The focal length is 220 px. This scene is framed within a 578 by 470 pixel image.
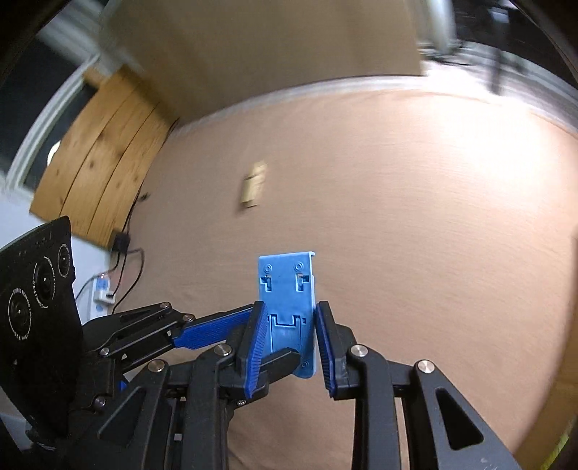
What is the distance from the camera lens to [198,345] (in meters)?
0.134

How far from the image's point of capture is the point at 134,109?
1.261ft

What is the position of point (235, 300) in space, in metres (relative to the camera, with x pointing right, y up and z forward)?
(-0.064, -0.060, 0.249)

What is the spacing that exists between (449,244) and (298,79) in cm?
33.8

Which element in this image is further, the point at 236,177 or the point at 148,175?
the point at 148,175

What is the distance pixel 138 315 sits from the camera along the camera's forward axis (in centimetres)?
13.4

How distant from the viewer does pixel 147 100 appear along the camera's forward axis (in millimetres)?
404

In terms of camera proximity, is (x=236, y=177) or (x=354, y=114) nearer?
(x=354, y=114)

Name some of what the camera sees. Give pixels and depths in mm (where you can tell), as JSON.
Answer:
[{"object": "plate", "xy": [285, 278], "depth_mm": 121}, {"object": "white power strip", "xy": [103, 289], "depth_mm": 359}, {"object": "wooden board", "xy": [105, 159]}, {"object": "small beige block", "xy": [254, 190], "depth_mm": 292}]

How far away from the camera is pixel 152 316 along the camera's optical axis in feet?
0.441

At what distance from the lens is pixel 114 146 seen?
366mm

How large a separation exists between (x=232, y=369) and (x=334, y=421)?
0.524 feet

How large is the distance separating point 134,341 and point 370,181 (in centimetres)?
25.4

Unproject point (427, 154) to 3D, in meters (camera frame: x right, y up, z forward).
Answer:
(0.155, 0.106, 0.198)

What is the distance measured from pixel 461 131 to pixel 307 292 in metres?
0.274

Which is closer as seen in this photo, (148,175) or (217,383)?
(217,383)

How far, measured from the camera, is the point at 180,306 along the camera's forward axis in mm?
290

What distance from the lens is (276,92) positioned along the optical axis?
331 millimetres
